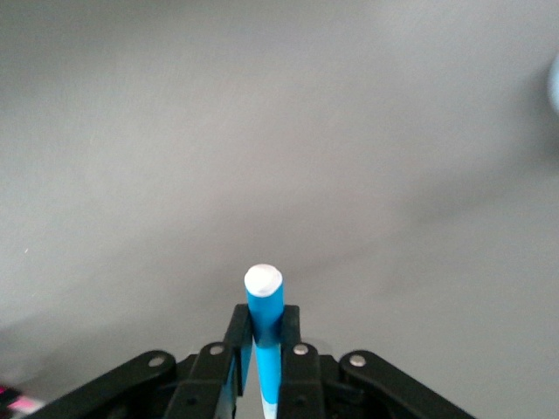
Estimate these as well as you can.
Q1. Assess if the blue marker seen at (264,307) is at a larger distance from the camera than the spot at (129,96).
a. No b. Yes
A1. a

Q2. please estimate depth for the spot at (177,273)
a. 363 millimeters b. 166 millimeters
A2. a

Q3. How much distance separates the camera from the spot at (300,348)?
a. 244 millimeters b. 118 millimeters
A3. b

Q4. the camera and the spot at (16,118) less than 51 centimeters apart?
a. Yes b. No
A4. a

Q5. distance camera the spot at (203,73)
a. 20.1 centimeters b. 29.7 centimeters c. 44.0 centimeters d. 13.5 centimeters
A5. b

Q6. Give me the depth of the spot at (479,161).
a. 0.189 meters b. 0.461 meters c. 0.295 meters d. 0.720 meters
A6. c

